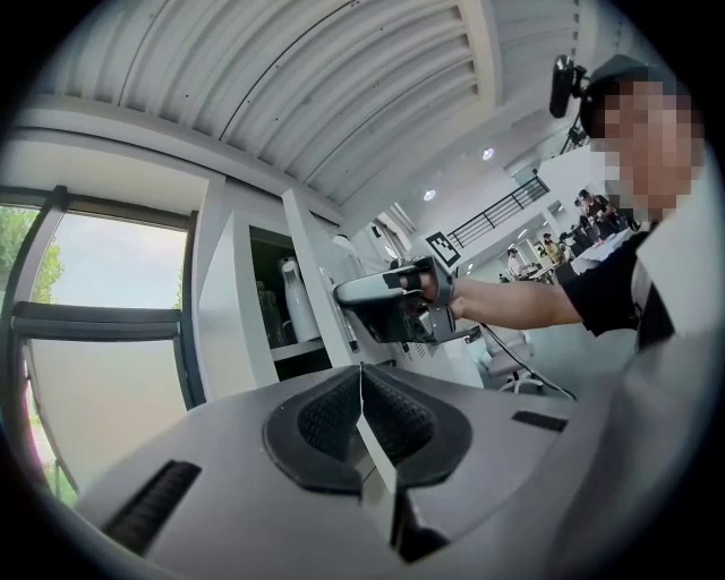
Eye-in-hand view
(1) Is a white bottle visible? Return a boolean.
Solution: True
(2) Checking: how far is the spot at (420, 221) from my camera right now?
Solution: Along the camera's viewing axis, the spot at (420, 221) is 633.3 cm out.
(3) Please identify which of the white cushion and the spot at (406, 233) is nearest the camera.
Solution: I don't see the white cushion anywhere in the frame.
